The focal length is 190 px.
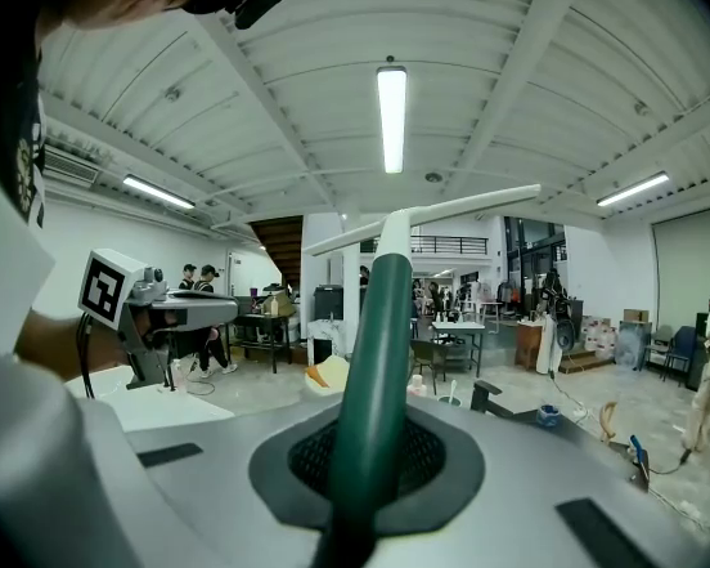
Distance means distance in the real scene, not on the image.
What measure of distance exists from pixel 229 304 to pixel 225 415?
3.567 ft

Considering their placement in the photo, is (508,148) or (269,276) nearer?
(508,148)

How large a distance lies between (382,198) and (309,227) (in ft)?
4.679

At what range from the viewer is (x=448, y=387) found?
2.179 m

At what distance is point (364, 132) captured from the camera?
176.8cm

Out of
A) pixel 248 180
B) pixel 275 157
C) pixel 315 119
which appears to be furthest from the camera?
pixel 248 180

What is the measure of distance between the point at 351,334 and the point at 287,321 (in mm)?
1125

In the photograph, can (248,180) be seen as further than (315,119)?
Yes

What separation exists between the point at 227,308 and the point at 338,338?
100.25 inches

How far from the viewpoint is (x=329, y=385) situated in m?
1.884

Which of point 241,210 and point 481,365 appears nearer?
point 481,365

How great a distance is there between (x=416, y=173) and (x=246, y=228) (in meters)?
4.078

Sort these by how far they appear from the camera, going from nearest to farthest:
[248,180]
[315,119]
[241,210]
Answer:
1. [315,119]
2. [248,180]
3. [241,210]

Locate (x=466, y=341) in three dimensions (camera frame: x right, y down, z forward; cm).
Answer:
(199.9, 104.3, 308.4)

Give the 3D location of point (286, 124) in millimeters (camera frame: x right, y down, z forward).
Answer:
(-694, -1553, 1566)

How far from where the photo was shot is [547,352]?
203.5 cm

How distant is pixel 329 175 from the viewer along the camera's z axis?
2.638 metres

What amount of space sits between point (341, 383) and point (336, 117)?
2701mm

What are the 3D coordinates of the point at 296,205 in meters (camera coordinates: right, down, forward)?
(-1.047, -1.391, 3.286)

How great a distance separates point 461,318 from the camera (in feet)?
8.885

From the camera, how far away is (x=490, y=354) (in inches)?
106.51

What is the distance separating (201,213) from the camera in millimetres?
3544

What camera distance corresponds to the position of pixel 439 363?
2165mm
